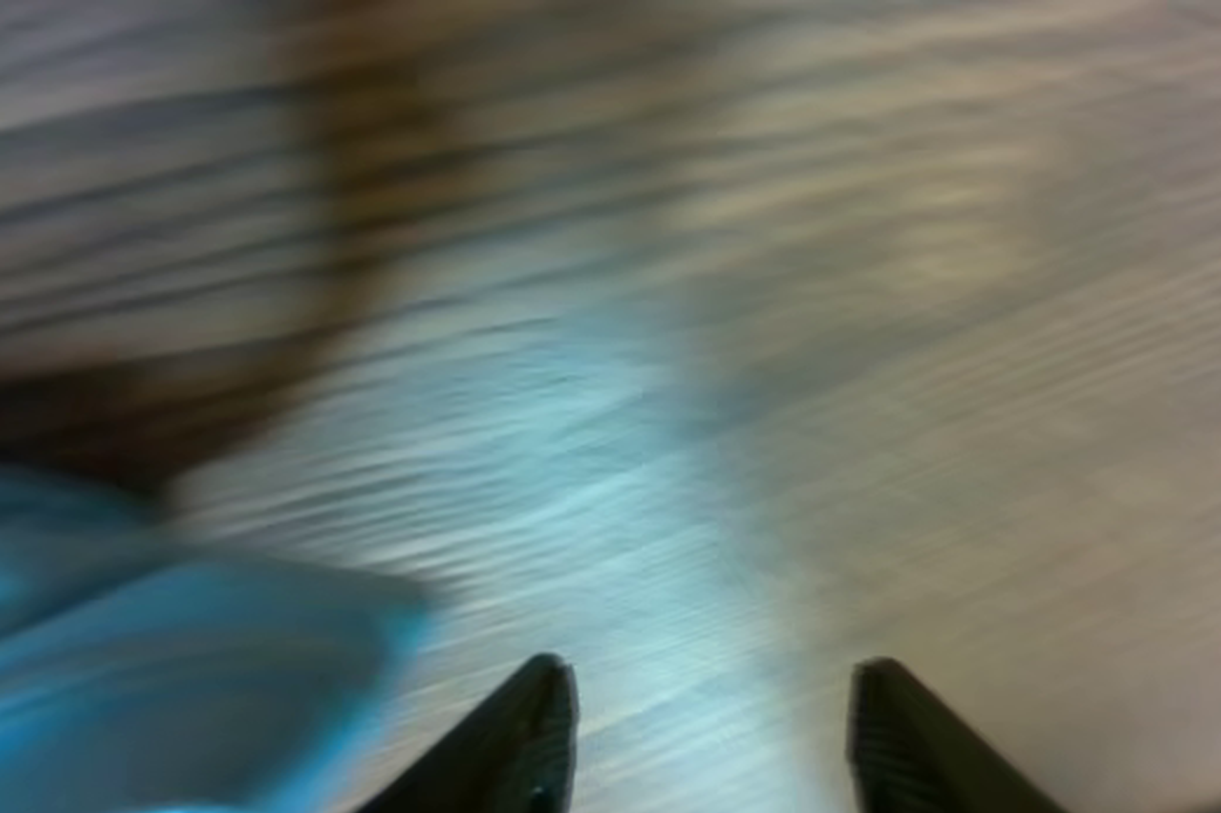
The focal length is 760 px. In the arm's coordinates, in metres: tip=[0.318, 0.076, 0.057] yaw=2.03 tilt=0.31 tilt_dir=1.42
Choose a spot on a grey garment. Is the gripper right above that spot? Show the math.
Grey garment: pixel (183, 666)
Going straight down, the gripper lands at: (628, 415)
Error right in the image ≈ -0.085 m
Error up in the image ≈ -0.032 m
Image right, in the arm's axes = (cos(yaw), sin(yaw)) = (cos(2.03), sin(2.03)) = (-0.443, 0.896)
Image up, in the arm's axes = (-sin(yaw), cos(yaw)) = (-0.896, -0.443)
Move = error right × image right + error up × image up = -0.085 × (-0.443, 0.896) + (-0.032) × (-0.896, -0.443) = (0.066, -0.062) m
Target = tip + move = (0.318, 0.076) + (0.066, -0.062) = (0.384, 0.014) m
Length of the move = √(0.066² + (-0.062)²) = 0.091 m
Lined up (within 0.02 m)? 0.091 ≥ 0.02, so no
